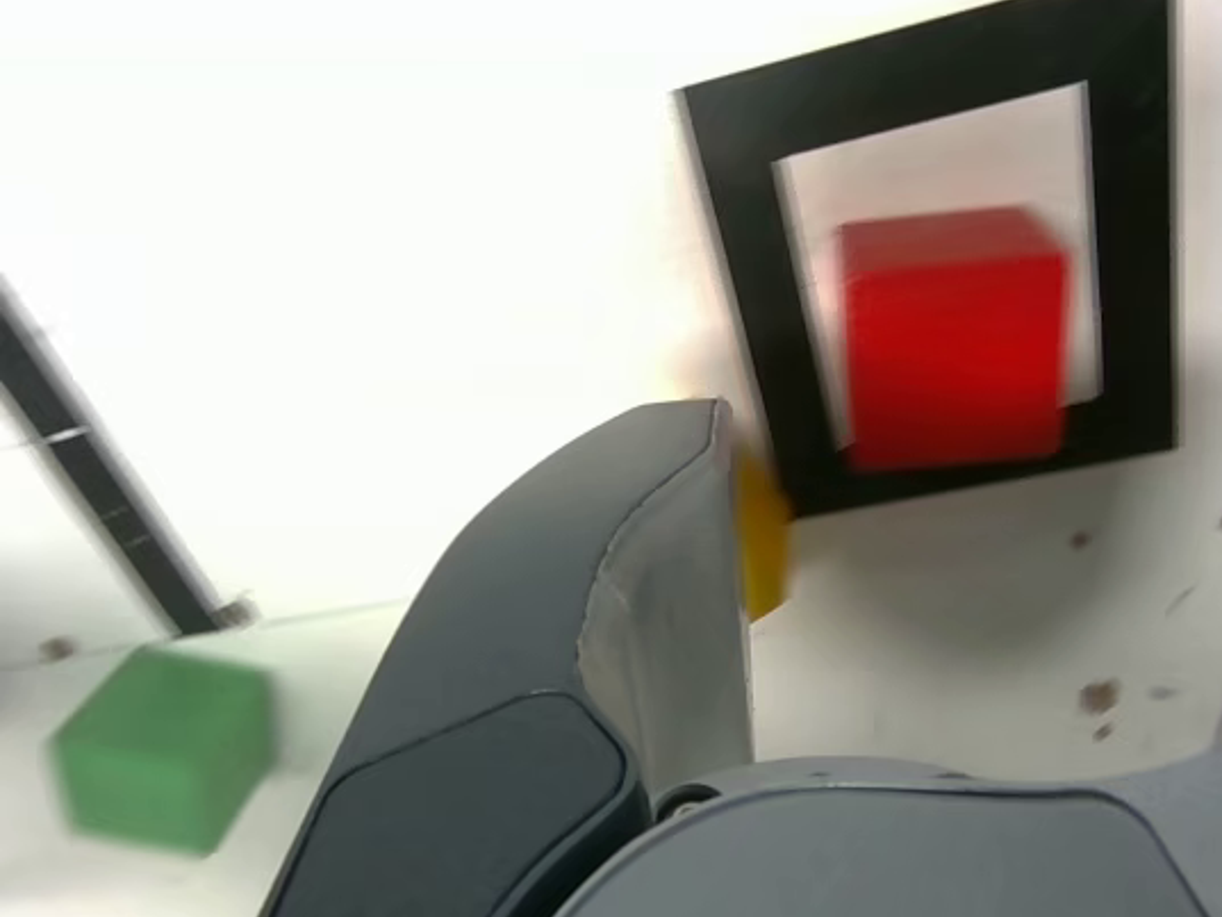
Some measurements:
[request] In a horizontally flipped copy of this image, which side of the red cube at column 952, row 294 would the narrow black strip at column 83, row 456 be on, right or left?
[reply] right
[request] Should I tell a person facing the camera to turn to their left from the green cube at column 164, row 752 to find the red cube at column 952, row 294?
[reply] yes
